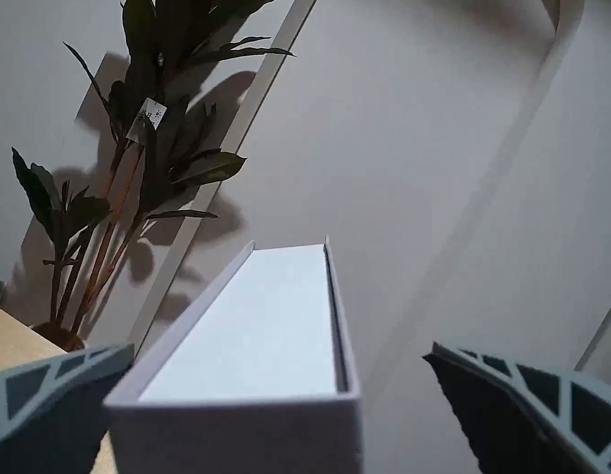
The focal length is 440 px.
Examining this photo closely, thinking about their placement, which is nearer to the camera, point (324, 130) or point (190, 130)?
point (190, 130)

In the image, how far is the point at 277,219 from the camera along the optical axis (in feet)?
5.107

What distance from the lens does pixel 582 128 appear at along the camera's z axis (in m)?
1.251

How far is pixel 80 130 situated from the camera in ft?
4.549

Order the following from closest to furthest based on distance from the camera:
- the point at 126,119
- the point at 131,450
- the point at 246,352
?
the point at 131,450, the point at 246,352, the point at 126,119

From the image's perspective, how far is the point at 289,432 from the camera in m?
0.064

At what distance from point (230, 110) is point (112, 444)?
53.26 inches

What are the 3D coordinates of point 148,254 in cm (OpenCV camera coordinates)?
(-51.0, 5.9, 141.0)

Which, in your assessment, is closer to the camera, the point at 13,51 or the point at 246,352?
the point at 246,352

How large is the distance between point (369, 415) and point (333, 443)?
4.748ft

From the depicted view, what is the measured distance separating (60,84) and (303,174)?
996 millimetres

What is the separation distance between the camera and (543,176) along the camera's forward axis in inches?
50.21

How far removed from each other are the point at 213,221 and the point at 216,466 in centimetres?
156.0

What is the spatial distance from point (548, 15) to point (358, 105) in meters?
0.725

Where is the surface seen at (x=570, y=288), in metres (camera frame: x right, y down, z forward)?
(0.806, 0.159, 1.295)

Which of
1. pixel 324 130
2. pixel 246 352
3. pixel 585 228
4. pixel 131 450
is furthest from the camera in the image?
pixel 324 130

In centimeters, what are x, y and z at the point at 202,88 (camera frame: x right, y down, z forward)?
(-31.9, -46.3, 133.7)

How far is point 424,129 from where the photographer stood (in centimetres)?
146.9

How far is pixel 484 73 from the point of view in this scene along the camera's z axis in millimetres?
1433

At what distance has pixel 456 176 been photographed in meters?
1.470

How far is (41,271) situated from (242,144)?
82.5cm

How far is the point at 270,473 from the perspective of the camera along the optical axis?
0.212ft

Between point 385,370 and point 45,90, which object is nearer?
point 385,370
